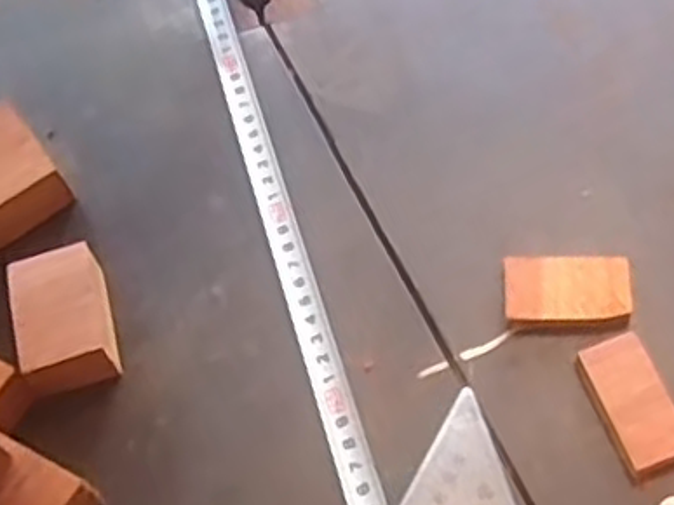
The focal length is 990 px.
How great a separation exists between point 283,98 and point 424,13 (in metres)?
0.09

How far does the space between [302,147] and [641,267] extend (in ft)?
0.57

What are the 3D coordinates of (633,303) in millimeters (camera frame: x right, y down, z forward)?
(128, 22, 422)

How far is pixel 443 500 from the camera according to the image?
0.36m

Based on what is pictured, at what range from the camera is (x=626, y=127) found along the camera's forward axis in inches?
18.96

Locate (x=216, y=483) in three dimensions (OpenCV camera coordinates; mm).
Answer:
(-48, 93, 414)

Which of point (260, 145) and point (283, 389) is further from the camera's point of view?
point (260, 145)

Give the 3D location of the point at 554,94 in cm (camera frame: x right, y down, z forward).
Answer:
(11.1, -8.0, 49.7)

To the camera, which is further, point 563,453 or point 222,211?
point 222,211

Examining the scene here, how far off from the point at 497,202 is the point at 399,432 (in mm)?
122

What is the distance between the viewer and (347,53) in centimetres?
52.3

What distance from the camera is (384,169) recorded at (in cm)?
48.4

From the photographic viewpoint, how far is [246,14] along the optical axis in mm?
548

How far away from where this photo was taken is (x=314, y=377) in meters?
0.43

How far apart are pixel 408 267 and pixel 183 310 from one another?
0.10 metres

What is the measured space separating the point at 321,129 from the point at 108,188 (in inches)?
4.27

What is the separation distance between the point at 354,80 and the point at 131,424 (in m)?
0.20

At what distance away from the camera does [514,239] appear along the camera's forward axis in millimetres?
457

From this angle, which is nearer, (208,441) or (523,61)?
(208,441)

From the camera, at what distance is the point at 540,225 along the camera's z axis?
1.507ft

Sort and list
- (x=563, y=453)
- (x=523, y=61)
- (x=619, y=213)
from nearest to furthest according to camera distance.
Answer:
(x=563, y=453) → (x=619, y=213) → (x=523, y=61)

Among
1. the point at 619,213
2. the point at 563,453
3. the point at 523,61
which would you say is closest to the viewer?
the point at 563,453

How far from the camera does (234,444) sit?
420 mm
